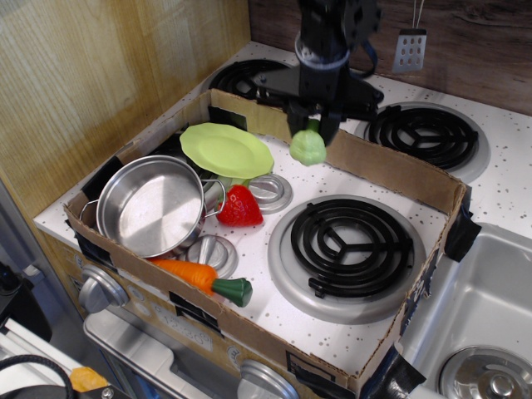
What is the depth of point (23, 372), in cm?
26.5
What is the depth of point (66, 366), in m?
0.27
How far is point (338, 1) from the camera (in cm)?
31.2
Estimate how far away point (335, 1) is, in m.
0.31
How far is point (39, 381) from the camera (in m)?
0.26
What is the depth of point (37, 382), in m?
0.26
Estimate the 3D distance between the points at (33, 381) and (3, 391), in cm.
1.5
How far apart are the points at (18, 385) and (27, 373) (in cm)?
0.7
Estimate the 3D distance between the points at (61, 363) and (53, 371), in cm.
0.5
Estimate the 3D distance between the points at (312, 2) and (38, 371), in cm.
25.3
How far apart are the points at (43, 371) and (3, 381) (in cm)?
2.0
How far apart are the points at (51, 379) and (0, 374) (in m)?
0.03
